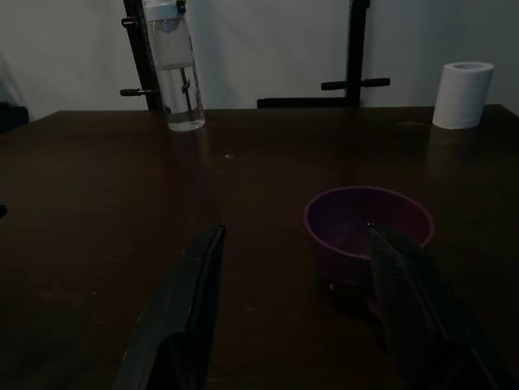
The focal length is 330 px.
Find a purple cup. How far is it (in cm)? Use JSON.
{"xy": [337, 215], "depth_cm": 27.5}
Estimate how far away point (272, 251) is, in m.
0.31
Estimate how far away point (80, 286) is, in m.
0.29
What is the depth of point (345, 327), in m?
0.23
